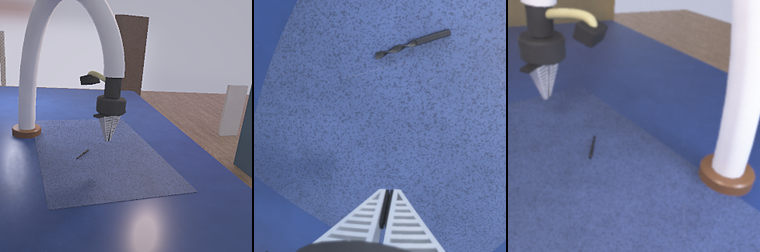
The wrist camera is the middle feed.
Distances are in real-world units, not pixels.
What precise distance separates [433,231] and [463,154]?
0.11 m

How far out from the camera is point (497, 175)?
0.21m

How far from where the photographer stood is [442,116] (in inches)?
8.03

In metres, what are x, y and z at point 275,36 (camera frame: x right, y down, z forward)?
(-0.113, -0.093, 0.213)

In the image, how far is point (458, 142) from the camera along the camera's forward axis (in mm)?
209

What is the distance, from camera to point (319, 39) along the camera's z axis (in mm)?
203

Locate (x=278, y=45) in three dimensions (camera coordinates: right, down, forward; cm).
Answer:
(-10.8, -8.2, 21.4)

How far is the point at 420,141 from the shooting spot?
0.711 feet

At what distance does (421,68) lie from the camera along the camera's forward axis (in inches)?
7.60

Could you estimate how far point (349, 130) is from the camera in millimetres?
228

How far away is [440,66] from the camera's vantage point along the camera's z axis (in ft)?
0.62

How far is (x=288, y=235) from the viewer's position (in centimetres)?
31.7

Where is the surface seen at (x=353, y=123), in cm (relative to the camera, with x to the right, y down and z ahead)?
(-2.6, -0.2, 22.5)

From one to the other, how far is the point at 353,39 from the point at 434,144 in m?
0.12

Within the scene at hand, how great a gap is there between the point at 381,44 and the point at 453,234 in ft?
0.76
